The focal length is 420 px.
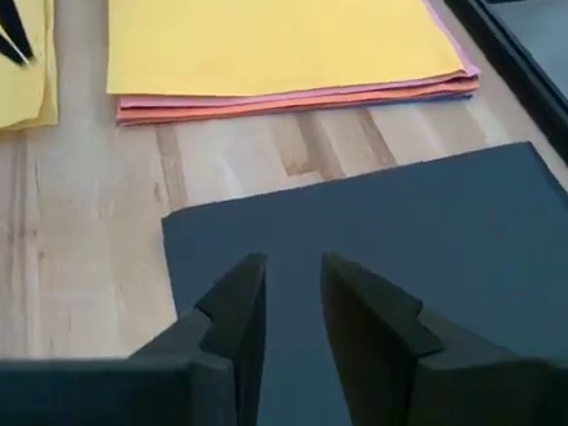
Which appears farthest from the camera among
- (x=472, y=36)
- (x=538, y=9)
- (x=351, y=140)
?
(x=538, y=9)

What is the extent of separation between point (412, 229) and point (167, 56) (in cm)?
24.4

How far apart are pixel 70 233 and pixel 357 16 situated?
323mm

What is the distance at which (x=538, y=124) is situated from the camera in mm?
370

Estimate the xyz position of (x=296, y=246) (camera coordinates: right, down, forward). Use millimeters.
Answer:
(8, 23, 284)

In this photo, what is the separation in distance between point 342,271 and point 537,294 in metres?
0.26

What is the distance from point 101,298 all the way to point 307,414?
139 mm

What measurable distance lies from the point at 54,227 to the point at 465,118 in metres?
0.33

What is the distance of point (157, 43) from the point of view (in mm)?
355

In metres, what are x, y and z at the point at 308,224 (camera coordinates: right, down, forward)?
(0.016, 0.008, 0.293)

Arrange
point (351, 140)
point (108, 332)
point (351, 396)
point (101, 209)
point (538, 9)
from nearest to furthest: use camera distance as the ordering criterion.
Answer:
1. point (351, 396)
2. point (108, 332)
3. point (101, 209)
4. point (351, 140)
5. point (538, 9)

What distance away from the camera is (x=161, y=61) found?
346mm

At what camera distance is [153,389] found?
33 millimetres

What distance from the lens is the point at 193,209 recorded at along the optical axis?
0.29m

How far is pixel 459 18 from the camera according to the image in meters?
0.43

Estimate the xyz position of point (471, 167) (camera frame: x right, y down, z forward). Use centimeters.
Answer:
(14.6, -3.6, 33.7)

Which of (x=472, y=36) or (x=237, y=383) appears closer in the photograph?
(x=237, y=383)

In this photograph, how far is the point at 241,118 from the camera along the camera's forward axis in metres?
0.33

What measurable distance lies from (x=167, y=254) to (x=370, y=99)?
0.21 metres

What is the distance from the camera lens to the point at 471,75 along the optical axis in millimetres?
374

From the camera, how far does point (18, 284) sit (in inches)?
9.70

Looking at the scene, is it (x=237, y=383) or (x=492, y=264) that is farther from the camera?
(x=492, y=264)

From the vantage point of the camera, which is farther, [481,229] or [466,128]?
[466,128]
